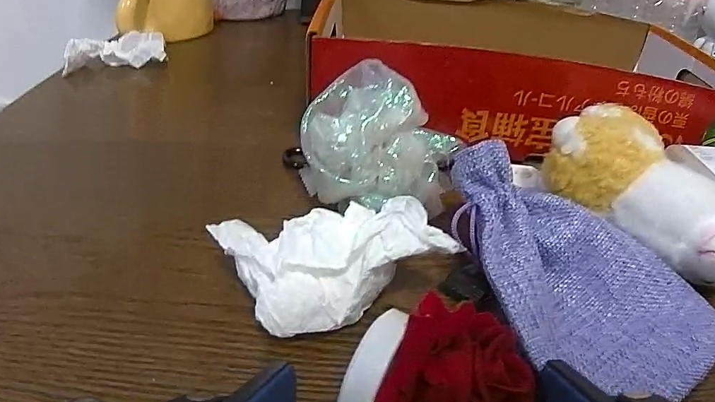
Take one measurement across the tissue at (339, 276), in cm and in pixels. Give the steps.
Actual size ≈ 4.3 cm
Edge pixels: (330, 209), (346, 324)
Size in pixels = √((346 − 330)² + (324 − 209)²) = 116 px
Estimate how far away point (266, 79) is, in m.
0.41
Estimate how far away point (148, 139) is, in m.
0.31
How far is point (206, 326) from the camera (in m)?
0.19
